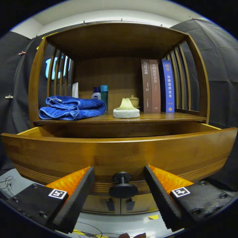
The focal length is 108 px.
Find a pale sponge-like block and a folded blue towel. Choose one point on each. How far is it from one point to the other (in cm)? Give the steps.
Pale sponge-like block: at (126, 109), depth ≈ 27.9 cm
Folded blue towel: at (72, 108), depth ≈ 27.6 cm
Gap across the image ≈ 14.9 cm
Depth gap = 27.9 - 27.6 = 0.3 cm
Distance = sqrt(gap across the image^2 + depth gap^2) = sqrt(14.9^2 + 0.3^2) = 14.9 cm
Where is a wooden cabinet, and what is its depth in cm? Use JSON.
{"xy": [35, 82], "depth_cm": 23.7}
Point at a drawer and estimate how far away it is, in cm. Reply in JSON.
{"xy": [120, 153], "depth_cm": 13.5}
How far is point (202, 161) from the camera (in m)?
0.144
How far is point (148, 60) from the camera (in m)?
0.387
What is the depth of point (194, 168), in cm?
14.5
